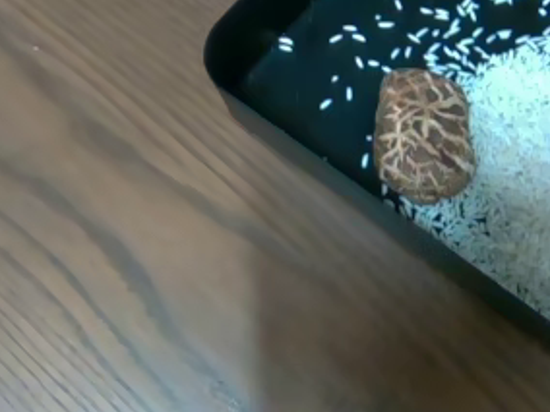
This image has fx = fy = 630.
1. Give the depth of the black tray near (x=320, y=80) relative to the camera. [m] Roughly is fine.
0.32 m
2. Is the surface at (x=169, y=70) more in the foreground than the surface at (x=518, y=366)?
no
3. The surface at (x=531, y=351) is how far from the camera in m? Roughly is fine.
0.28 m
4. I need the actual distance from the surface at (x=138, y=314) to the black tray near (x=320, y=80), not the on-screen one. [m] Roughly is fine.
0.14 m
5. Tell me the distance from the viewpoint to the surface at (x=194, y=217). [m] Roughly is fine.
0.30 m
